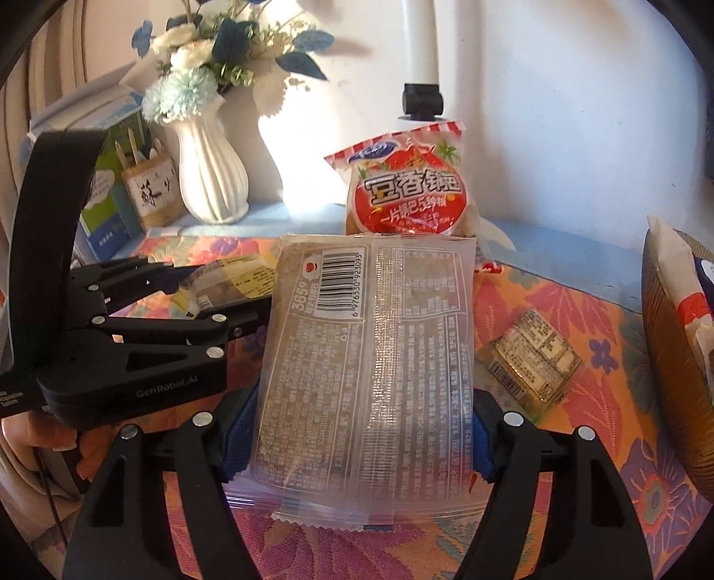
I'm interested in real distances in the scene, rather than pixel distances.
Any idea how far point (447, 185) is from point (465, 511)? Round it. Tell me briefly.
=> ~17 centimeters
Farther one, point (449, 170) or point (465, 511)? Answer in a sentence.
=> Point (449, 170) is the farther one.
I need to know which is nearer the camera, point (353, 90) or point (323, 194). Answer in a sentence.
=> Point (353, 90) is closest.
How far back from the lens is point (447, 185)? Round it. Tell me briefly.
=> 15 centimeters from the camera.
Of point (242, 242) and point (499, 476), which sits deeper in the scene? Answer in a sentence.
=> Point (242, 242) is the more distant one.
In three-dimensional space, how far apart are point (323, 194) and point (499, 476)? Round it. Tell me briefly.
=> Looks like 35 centimeters.
